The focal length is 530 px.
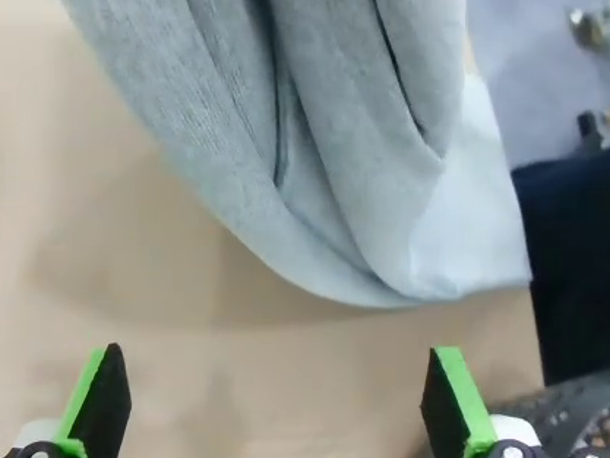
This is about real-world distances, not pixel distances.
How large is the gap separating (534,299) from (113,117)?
0.49 metres

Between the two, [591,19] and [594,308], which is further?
[591,19]

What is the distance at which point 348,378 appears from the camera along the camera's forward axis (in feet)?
1.45

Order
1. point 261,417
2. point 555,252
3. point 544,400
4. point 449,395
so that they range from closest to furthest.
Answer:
point 449,395, point 544,400, point 261,417, point 555,252

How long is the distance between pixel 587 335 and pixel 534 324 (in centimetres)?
6.3

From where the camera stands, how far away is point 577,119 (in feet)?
7.28

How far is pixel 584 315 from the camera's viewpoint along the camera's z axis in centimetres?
51.8

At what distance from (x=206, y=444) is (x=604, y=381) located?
11.53 inches

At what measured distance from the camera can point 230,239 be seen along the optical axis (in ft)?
1.43

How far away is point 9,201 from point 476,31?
213.7 centimetres

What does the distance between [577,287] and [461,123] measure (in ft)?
0.74

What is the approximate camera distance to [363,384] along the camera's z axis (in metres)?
0.45

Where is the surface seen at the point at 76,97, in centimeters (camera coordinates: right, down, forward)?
(-19.4, -11.2, 41.4)

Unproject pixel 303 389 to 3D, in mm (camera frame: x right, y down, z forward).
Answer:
(0, 133, 424)

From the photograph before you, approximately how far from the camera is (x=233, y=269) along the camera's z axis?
16.91 inches

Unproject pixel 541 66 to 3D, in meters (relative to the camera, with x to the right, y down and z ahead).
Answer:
(1.110, -0.744, 2.218)

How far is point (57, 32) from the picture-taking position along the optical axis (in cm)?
42.1

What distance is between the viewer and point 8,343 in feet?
1.12

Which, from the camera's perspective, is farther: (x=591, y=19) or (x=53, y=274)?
(x=591, y=19)

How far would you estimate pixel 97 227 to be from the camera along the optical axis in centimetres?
39.4

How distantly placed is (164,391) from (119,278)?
0.306 feet

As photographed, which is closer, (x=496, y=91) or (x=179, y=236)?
(x=179, y=236)

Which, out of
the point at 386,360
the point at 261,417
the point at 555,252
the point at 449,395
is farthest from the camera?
the point at 555,252
